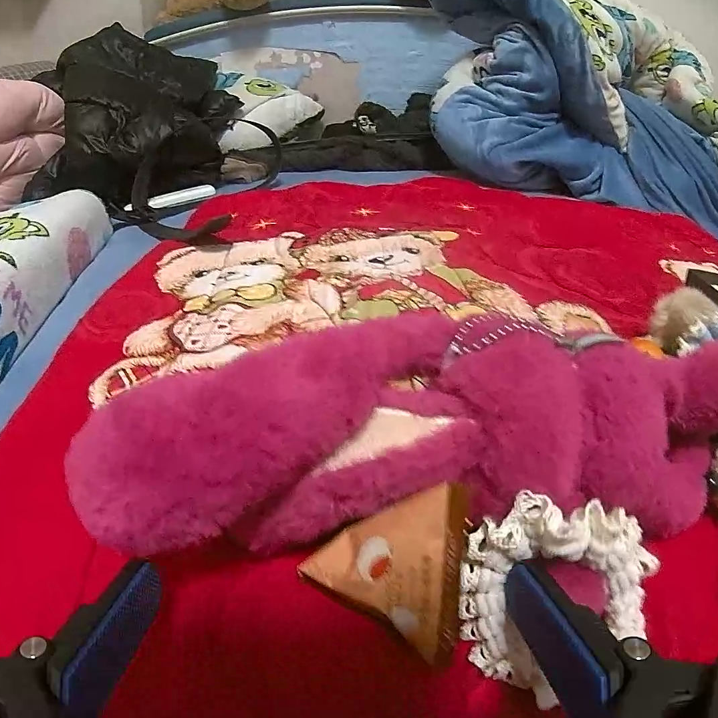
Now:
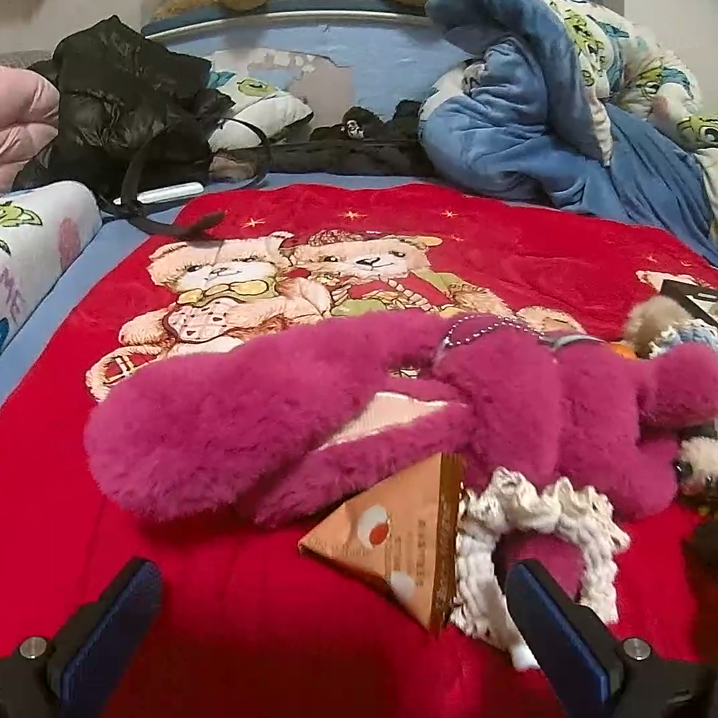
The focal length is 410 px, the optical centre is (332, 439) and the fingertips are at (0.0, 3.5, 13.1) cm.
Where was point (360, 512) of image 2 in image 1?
[361, 542]
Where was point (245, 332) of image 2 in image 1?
[250, 340]
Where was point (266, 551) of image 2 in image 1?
[263, 578]
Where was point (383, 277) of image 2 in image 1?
[396, 276]
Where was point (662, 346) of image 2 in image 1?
[691, 343]
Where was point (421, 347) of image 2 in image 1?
[426, 355]
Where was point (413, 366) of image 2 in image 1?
[419, 376]
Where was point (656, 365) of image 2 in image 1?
[685, 365]
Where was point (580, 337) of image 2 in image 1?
[602, 337]
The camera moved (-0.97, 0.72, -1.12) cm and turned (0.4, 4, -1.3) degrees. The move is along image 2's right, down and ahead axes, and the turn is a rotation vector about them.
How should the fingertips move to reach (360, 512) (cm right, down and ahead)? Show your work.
Same point in image 1: (361, 542)
Lens distortion: small
With the camera's turn undone = (361, 542) rotated by (-0.4, -4, 1.3) degrees = (330, 545)
Parallax in y = 545 - 512 = 33 px
Pixels from centre = 545 - 439 = 106 px
Depth = (focal length · move down - pixels from centre · move ahead) / parallax = (410 · 0.72 - 106 · (-1.12)) / 33 = (295.2 - (-118.72)) / 33 = 413.92 / 33 = 12.5 cm
Right of the camera = (x - centre x) · depth / focal length = (360 - 332) · 12.5 / 410 = 0.9 cm
Down from the camera = (y - centre y) · depth / focal length = (512 - 439) · 12.5 / 410 = 2.2 cm
From the fingertips = (right, down, depth) - fingertips = (0.9, 2.2, 12.5) - (0.0, 3.5, 13.1) = (0.9, -1.3, -0.6) cm
Between the fingers? maybe
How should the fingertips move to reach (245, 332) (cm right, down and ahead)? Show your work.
Same point in image 1: (250, 340)
Lens distortion: small
With the camera's turn undone = (250, 340) rotated by (-0.4, -4, 1.3) degrees = (222, 339)
Parallax in x = 222 - 245 = -23 px
Pixels from centre = 222 - 332 = -110 px
Depth = (focal length · move right - pixels from centre · move ahead) / parallax = (410 · (-0.97) - (-110) · (-1.12)) / (-23) = (-397.7 - 123.2) / (-23) = -520.9 / (-23) = 22.6 cm
Right of the camera ≈ -5.0 cm
Down from the camera ≈ -6.2 cm
From the fingertips = (right, down, depth) - fingertips = (-5.0, -6.2, 22.6) - (0.0, 3.5, 13.1) = (-5.0, -9.7, 9.5) cm
Between the fingers? no
